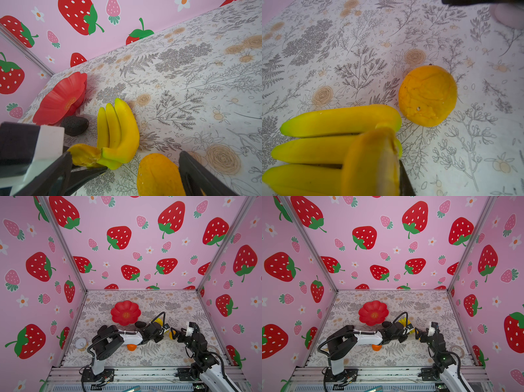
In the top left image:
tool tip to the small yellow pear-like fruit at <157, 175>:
6.8 centimeters
